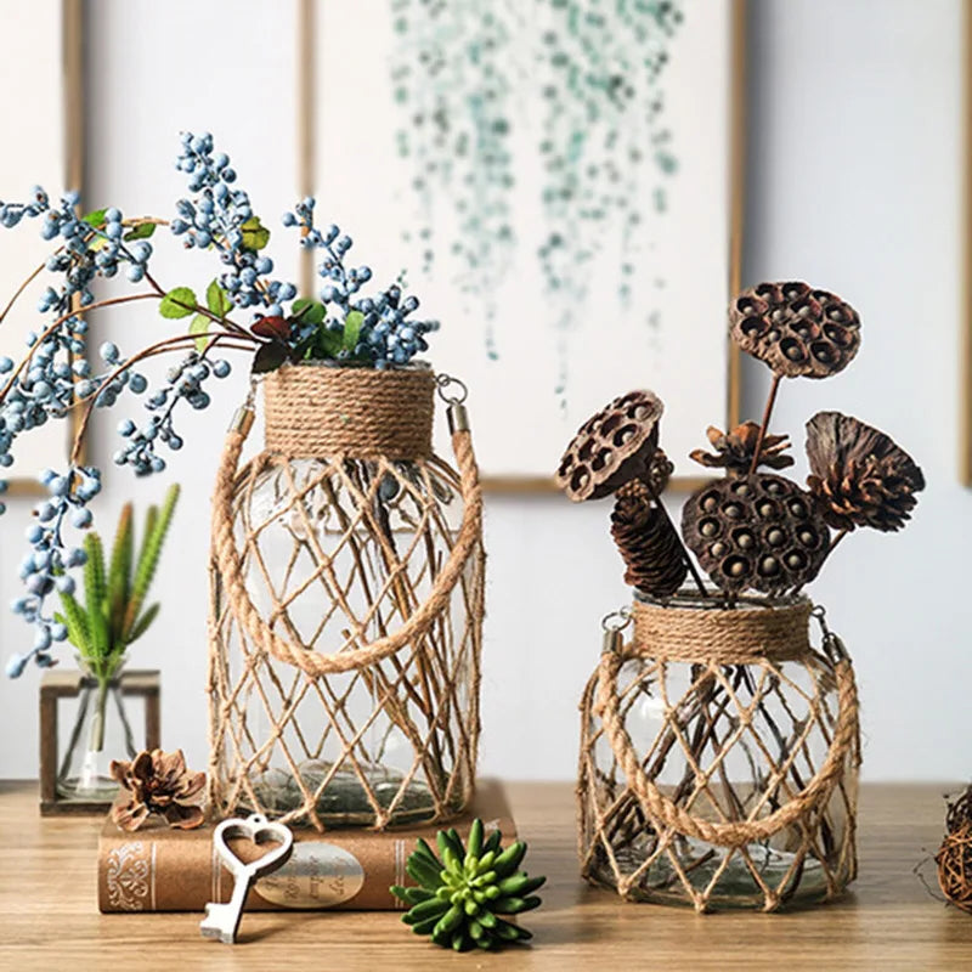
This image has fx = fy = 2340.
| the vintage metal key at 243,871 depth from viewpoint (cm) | 118.3 |
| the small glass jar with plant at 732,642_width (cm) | 12.7 |
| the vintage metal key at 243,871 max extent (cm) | 6.5 |
